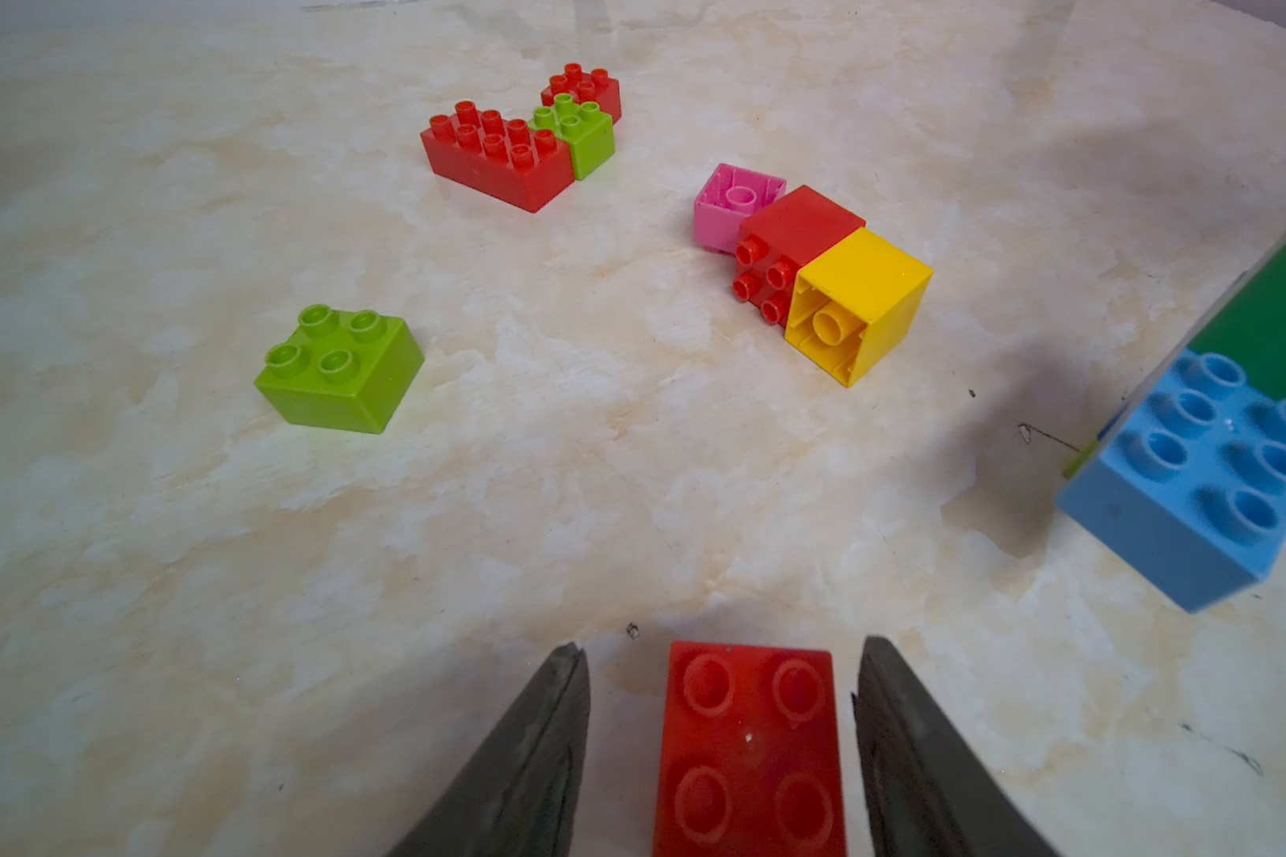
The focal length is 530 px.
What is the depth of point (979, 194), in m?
0.28
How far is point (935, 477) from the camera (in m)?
0.17
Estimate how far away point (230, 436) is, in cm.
16.6
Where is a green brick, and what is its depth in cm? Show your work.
Location: (335, 378)
Edges: (332, 427), (346, 311)
Size in the image = √((346 - 332)² + (427 - 311)²) = 117 px
Physical size ≈ 3.6 cm
Distance from the camera = focal length × physical size / size in the image = 530 × 3.6 / 117 = 16.3 cm
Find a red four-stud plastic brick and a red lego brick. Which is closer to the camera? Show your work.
Red four-stud plastic brick: pixel (800, 226), depth ≈ 19.8 cm
Red lego brick: pixel (747, 790), depth ≈ 8.0 cm
Compare the depths: 8.0 < 19.8
Closer to the camera: red lego brick
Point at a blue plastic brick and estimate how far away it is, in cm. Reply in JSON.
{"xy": [1192, 486], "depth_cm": 10.7}
